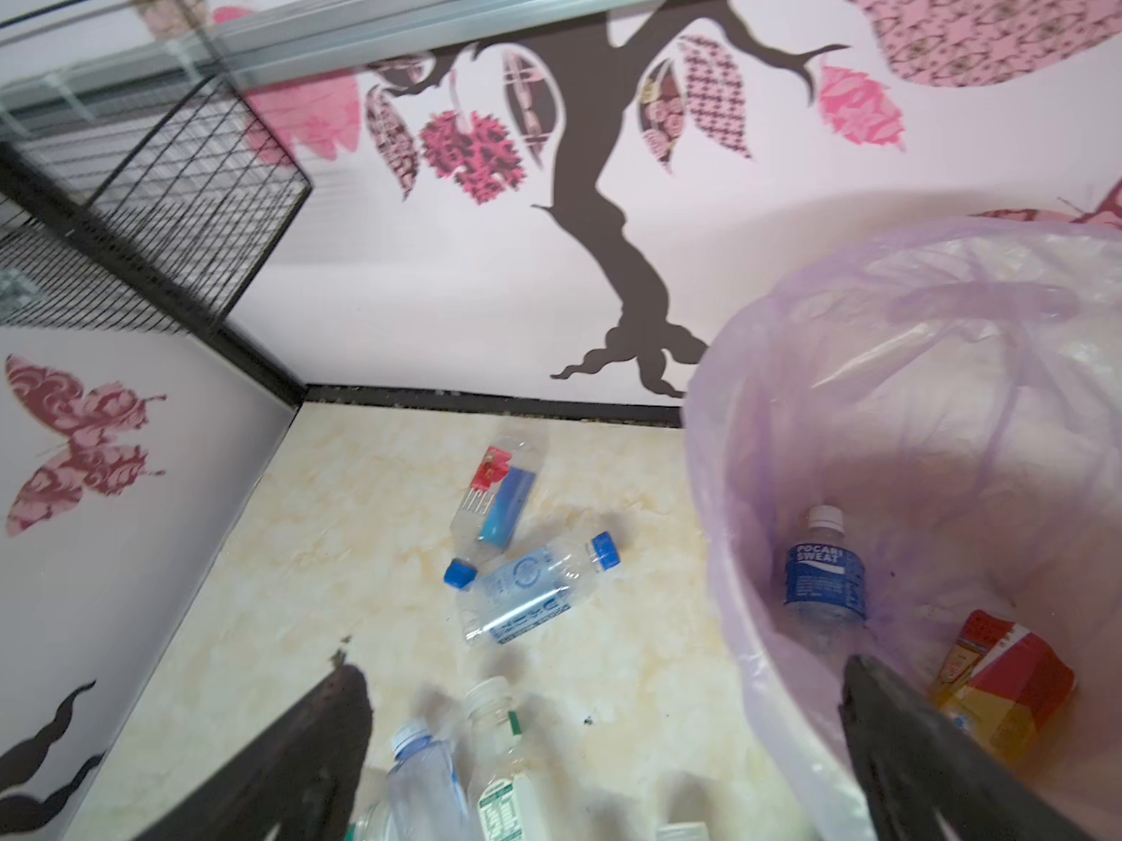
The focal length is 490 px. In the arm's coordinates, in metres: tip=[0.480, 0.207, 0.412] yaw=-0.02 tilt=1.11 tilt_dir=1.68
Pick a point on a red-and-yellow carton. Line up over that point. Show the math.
Red-and-yellow carton: pixel (997, 678)
Where the gripper would land: (716, 758)
Offset right in the image ≈ 0.201 m
Offset up in the image ≈ 0.038 m
Image right, in the arm's axes = (cos(yaw), sin(yaw)) = (cos(-0.02), sin(-0.02)) = (1.000, -0.020)
Image up, in the arm's axes = (-sin(yaw), cos(yaw)) = (0.020, 1.000)
Move = offset right × image right + offset up × image up = 0.201 × (1.000, -0.020) + 0.038 × (0.020, 1.000) = (0.202, 0.034) m
New position = tip + move = (0.480, 0.207) + (0.202, 0.034) = (0.682, 0.241) m
Length of the move = √(0.202² + 0.034²) = 0.205 m
Lined up before the move (within 0.02 m)? 0.205 ≥ 0.02, so no
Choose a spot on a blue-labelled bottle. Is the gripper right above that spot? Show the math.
Blue-labelled bottle: pixel (825, 581)
Where the gripper would land: (716, 758)
Offset right in the image ≈ 0.107 m
Offset up in the image ≈ 0.108 m
Image right, in the arm's axes = (cos(yaw), sin(yaw)) = (cos(-0.02), sin(-0.02)) = (1.000, -0.020)
Image up, in the arm's axes = (-sin(yaw), cos(yaw)) = (0.020, 1.000)
Move = offset right × image right + offset up × image up = 0.107 × (1.000, -0.020) + 0.108 × (0.020, 1.000) = (0.109, 0.106) m
New position = tip + move = (0.480, 0.207) + (0.109, 0.106) = (0.589, 0.313) m
Length of the move = √(0.109² + 0.106²) = 0.152 m
Lined up (within 0.02 m)? 0.152 ≥ 0.02, so no
